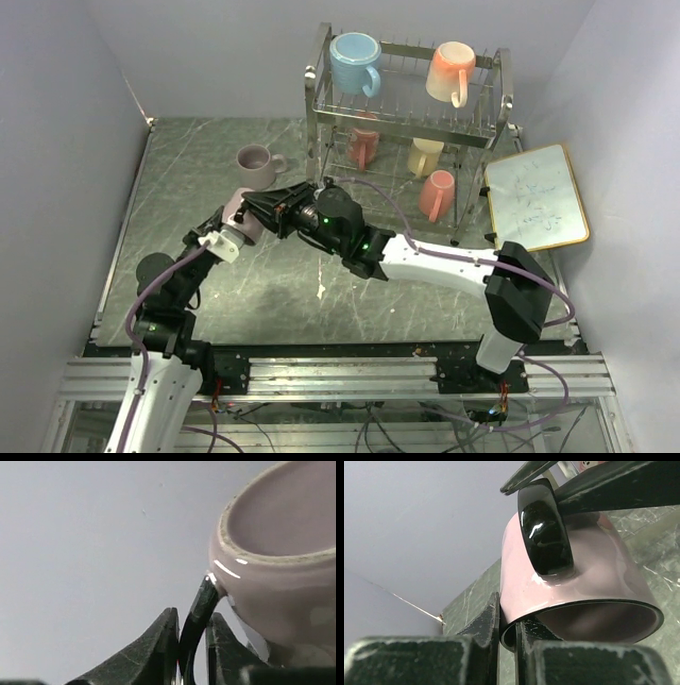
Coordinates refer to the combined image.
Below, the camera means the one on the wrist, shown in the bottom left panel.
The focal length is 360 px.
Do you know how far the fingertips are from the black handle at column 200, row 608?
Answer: Roughly 0.6 in.
